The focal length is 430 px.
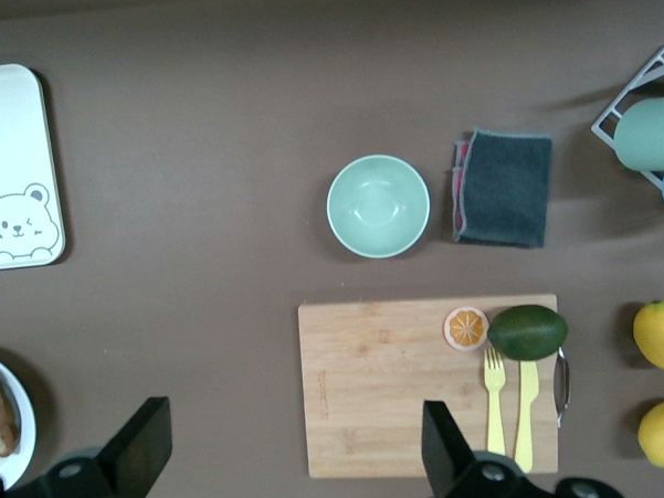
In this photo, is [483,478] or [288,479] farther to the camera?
[288,479]

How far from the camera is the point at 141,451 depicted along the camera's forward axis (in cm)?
12.5

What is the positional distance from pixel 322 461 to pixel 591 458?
0.358m

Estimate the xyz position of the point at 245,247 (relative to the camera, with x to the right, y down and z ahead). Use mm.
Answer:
(-115, -1, 570)

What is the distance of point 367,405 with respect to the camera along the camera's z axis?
0.561m

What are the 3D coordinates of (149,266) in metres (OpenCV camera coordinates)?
(-0.249, 0.024, 0.581)

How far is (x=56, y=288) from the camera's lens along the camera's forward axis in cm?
59.2

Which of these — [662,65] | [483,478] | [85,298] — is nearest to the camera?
[483,478]

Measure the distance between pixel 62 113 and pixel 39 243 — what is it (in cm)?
18.1

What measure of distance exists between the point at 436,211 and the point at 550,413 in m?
0.301

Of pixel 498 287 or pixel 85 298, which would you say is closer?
pixel 498 287

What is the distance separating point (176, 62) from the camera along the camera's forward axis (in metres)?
0.558

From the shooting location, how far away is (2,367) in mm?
569

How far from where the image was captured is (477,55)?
1.754 ft

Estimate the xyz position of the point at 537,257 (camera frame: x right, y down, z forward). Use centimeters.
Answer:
(26.3, 1.1, 54.7)

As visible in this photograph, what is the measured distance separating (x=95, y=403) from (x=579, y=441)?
26.31 inches

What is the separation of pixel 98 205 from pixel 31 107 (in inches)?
6.22

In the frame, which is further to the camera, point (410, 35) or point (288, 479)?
point (288, 479)

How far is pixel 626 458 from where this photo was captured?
0.558m

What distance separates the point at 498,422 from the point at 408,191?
1.051 feet

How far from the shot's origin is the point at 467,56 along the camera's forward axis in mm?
535

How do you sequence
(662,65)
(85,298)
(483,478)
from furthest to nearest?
(85,298)
(662,65)
(483,478)

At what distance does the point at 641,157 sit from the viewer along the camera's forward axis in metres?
0.462
